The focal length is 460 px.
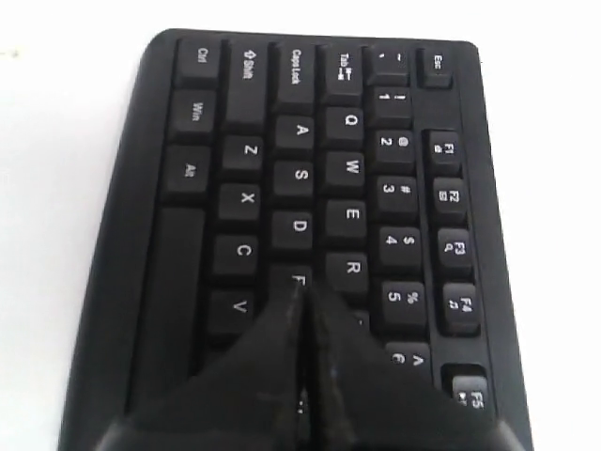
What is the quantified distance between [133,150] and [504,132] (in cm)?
15.2

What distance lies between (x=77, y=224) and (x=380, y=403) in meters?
0.150

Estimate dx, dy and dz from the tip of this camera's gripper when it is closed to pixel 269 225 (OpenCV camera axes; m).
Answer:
(-0.012, -0.027, 0.044)

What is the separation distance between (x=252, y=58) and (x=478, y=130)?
0.094 m

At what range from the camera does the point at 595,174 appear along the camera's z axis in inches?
7.70

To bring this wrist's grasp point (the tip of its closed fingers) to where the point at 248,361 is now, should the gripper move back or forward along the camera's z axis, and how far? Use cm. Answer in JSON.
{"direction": "back", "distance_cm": 4.4}

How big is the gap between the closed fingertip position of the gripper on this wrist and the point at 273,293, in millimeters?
37

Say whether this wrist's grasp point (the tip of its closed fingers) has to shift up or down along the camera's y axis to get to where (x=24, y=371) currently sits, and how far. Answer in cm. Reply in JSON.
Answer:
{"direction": "down", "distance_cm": 2.3}

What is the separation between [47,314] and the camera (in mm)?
165

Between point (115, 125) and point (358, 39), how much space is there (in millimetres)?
106

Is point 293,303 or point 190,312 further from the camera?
point 190,312

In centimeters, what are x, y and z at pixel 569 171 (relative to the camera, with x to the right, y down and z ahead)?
(11.3, -1.5, 19.5)

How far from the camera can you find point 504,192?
0.190 m

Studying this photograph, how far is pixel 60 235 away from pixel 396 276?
12.5 centimetres

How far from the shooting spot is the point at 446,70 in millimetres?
191

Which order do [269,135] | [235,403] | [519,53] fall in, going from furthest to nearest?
[519,53]
[269,135]
[235,403]

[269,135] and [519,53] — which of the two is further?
[519,53]

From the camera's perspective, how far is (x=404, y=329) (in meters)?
0.154

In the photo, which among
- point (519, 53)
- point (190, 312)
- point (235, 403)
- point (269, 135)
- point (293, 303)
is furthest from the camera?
point (519, 53)

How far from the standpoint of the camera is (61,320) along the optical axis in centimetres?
16.5

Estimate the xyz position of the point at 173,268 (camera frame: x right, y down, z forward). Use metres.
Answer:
(-0.043, 0.021, 0.157)

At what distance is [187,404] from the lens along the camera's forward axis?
0.060m

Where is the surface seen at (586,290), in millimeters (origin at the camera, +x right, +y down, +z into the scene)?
(111, 33, 181)

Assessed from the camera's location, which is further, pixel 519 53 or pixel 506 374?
pixel 519 53

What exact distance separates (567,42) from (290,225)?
16.0 centimetres

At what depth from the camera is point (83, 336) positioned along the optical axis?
0.153m

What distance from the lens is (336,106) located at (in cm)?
18.3
